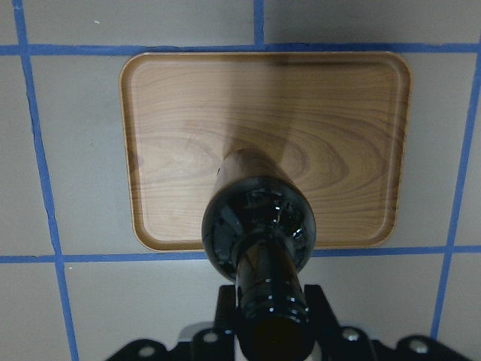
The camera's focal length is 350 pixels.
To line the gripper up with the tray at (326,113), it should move 0.080 m to the right and 0.109 m up.
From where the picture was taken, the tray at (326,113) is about 0.383 m away.
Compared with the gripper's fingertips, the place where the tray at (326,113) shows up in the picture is higher.
